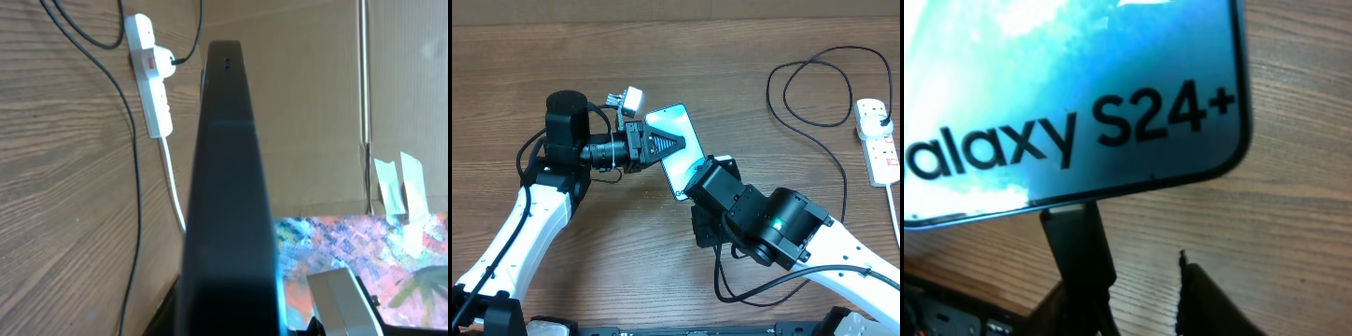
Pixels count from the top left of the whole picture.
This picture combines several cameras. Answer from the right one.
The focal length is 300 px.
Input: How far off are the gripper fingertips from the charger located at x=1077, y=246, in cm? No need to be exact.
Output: 4
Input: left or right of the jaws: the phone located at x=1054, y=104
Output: left
